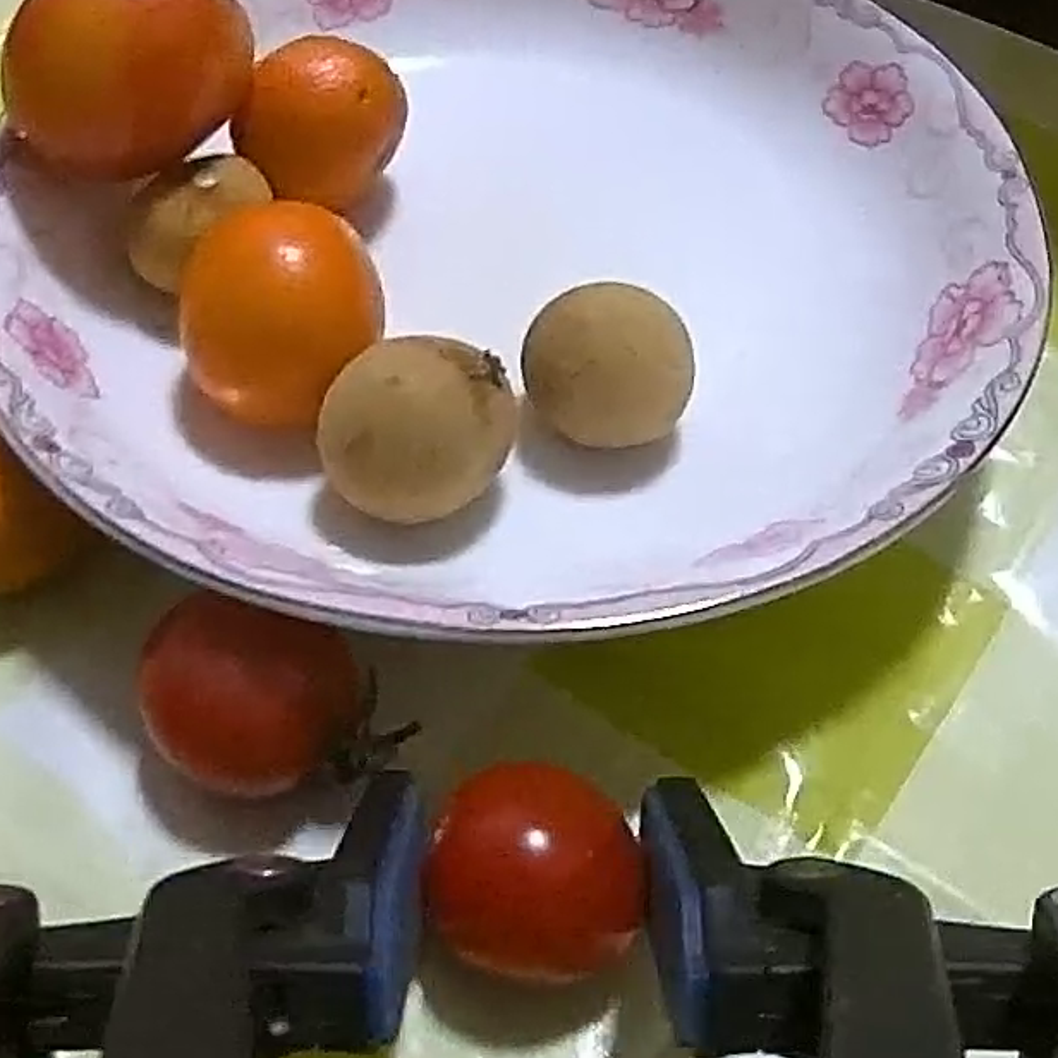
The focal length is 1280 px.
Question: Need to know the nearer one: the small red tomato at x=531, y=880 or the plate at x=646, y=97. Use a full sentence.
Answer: Of the plate at x=646, y=97 and the small red tomato at x=531, y=880, the one nearer the lens is the small red tomato.

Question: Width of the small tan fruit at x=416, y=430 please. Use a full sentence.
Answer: For the small tan fruit at x=416, y=430, the width is 1.1 inches.

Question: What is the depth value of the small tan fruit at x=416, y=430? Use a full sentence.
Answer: The photo places the small tan fruit at x=416, y=430 at a depth of 7.1 inches.

